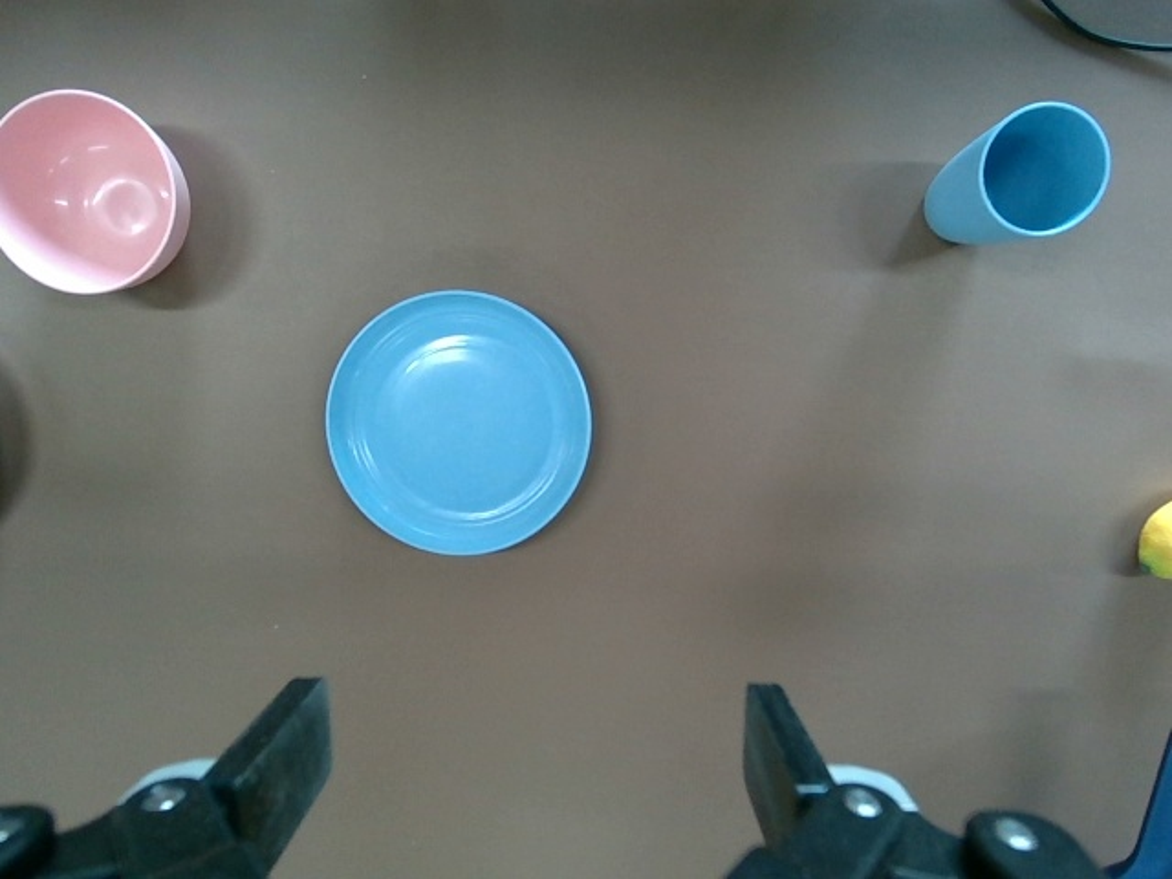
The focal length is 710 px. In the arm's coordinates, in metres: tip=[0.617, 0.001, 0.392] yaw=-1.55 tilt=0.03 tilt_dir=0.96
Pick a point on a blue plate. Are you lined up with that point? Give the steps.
Blue plate: pixel (458, 407)
Going straight down, the gripper lands at: (585, 469)
Gap right in the picture ~ -0.097 m
Gap up in the picture ~ 0.051 m
Picture right, in the arm's axes = (cos(yaw), sin(yaw)) = (cos(-1.55), sin(-1.55)) = (0.021, -1.000)
Picture up, in the arm's axes = (-sin(yaw), cos(yaw)) = (1.000, 0.021)
Move = gap right * picture right + gap up * picture up = -0.097 * (0.021, -1.000) + 0.051 * (1.000, 0.021) = (0.049, 0.098) m
Goal = tip + move = (0.617, 0.001) + (0.049, 0.098) = (0.666, 0.099) m
Distance to move = sqrt(0.049**2 + 0.098**2) = 0.110 m
Lined up (within 0.02 m)? 0.110 >= 0.02, so no
